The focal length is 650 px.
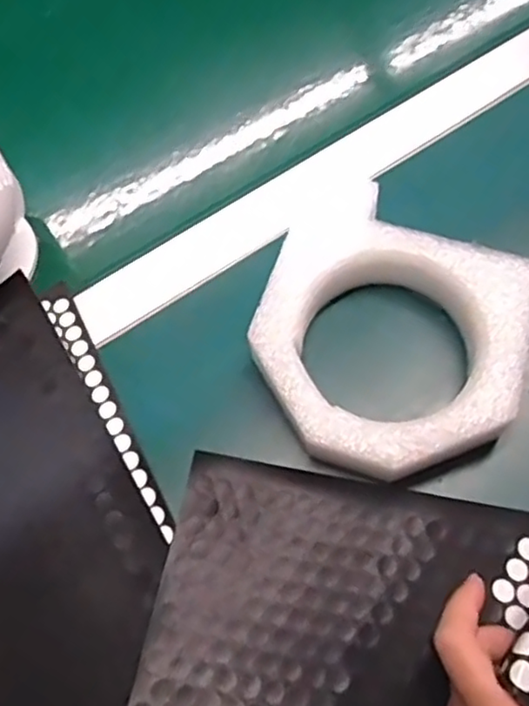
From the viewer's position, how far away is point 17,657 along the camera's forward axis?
1.081 ft

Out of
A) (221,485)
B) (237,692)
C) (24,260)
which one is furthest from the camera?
(24,260)

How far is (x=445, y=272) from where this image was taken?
368mm

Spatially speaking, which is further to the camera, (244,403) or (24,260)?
(24,260)

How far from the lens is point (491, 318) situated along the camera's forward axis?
350 mm

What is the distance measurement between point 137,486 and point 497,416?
195 millimetres

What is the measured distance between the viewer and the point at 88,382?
0.398 m

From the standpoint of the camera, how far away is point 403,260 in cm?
37.5

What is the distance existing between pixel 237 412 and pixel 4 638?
0.159 metres

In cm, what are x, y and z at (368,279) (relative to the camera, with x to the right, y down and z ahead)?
(6.4, -4.7, 39.2)

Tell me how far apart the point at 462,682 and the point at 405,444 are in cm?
10.5

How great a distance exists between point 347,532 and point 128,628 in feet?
0.389

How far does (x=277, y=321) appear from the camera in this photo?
36.3 cm

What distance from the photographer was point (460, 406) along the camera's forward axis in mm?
336

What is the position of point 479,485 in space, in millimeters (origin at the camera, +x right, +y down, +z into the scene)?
(115, 68, 354)

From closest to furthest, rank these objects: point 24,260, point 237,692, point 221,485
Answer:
1. point 237,692
2. point 221,485
3. point 24,260

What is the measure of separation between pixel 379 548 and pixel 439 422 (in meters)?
0.072

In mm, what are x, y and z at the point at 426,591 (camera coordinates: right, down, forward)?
(81, 115, 334)

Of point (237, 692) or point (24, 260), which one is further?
point (24, 260)

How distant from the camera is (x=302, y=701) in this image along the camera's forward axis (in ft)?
1.048

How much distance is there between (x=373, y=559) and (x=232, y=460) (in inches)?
3.56

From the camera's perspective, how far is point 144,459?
0.379m
